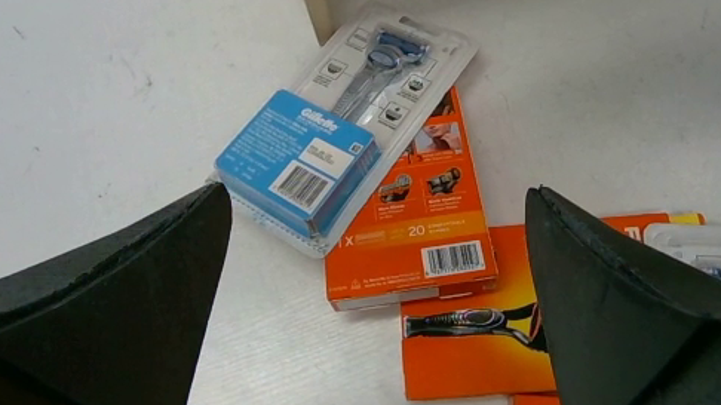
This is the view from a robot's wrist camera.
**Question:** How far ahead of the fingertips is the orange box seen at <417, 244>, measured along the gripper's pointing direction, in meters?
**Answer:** 0.085 m.

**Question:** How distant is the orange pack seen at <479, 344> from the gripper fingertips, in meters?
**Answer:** 0.233 m.

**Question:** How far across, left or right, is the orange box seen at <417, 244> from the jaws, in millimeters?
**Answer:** Right: 15 mm.

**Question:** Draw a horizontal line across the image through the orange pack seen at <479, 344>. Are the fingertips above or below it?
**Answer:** Above.

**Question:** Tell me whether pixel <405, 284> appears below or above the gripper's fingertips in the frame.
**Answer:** Below.

